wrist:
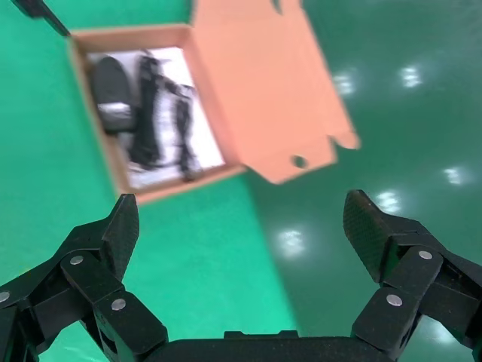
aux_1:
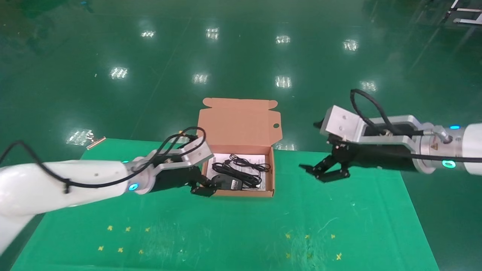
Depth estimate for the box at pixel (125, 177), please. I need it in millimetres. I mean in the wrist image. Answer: 440 mm.
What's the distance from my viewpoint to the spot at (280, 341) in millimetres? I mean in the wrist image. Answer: 69 mm.
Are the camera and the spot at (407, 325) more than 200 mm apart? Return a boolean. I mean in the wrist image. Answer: False
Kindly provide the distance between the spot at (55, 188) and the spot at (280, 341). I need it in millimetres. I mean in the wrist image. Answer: 412 mm.
